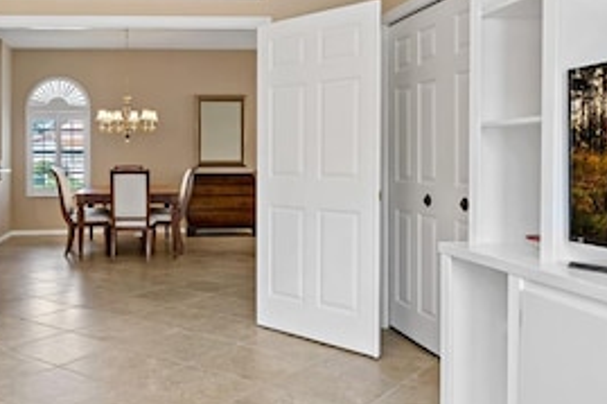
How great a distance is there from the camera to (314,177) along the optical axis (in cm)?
387

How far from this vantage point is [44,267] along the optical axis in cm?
602

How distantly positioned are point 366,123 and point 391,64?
0.71 metres

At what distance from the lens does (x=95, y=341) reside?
3660 mm

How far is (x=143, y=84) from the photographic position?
8761mm

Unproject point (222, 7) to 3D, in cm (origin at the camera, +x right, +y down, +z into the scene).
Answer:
(-55, -127, 405)

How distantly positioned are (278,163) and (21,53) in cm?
586

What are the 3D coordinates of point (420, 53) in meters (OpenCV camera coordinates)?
(0.64, -0.87, 3.85)

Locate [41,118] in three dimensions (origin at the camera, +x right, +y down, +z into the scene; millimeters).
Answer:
(-3720, -1189, 8329)

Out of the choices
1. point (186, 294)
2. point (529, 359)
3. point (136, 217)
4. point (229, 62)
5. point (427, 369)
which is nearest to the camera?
point (529, 359)

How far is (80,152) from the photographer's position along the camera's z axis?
336 inches

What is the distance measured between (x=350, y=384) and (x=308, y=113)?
157 cm

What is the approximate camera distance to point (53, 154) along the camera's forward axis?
8.40 m

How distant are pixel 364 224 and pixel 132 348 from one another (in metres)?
1.51

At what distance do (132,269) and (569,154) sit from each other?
4.74 m

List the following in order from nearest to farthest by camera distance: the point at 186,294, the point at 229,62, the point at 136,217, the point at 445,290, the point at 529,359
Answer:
1. the point at 529,359
2. the point at 445,290
3. the point at 186,294
4. the point at 136,217
5. the point at 229,62

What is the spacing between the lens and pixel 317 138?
3.84 meters

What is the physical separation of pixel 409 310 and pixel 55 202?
19.7ft

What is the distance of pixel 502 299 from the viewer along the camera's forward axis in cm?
259

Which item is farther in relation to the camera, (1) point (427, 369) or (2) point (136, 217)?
(2) point (136, 217)

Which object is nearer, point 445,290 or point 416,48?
point 445,290

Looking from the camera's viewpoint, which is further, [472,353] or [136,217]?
[136,217]

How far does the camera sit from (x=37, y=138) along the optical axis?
8.31 meters
